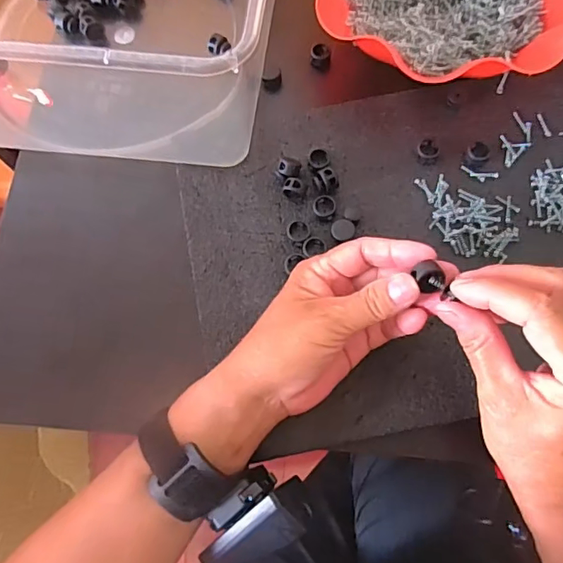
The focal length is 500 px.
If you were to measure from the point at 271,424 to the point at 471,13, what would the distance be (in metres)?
0.36

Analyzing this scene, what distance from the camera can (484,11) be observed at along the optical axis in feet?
1.31

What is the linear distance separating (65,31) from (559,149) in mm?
420

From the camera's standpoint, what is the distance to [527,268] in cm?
24.4

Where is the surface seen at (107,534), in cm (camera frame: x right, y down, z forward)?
(-9.2, 13.3, 26.8)

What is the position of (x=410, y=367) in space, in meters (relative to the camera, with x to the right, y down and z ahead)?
(0.085, 0.057, 0.327)

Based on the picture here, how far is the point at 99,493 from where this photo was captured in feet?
0.91

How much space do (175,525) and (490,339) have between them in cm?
20.2

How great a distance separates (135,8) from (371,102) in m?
0.24

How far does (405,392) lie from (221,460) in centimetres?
12.4

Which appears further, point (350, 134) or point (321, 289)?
point (350, 134)

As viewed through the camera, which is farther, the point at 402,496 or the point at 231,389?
the point at 402,496

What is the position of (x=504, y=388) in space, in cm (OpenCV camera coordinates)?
(10.9, 5.2, 24.2)

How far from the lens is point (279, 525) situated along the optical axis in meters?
0.28

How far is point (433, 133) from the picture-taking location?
0.38 meters

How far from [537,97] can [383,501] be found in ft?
1.18

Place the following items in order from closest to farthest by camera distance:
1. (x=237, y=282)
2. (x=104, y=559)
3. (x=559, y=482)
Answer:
1. (x=559, y=482)
2. (x=104, y=559)
3. (x=237, y=282)

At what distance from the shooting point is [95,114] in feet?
1.37

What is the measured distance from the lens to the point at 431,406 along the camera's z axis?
321 millimetres

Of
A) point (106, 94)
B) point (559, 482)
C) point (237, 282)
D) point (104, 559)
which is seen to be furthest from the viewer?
point (106, 94)

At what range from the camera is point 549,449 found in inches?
9.03

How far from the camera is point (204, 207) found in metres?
0.37

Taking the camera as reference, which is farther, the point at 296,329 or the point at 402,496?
the point at 402,496
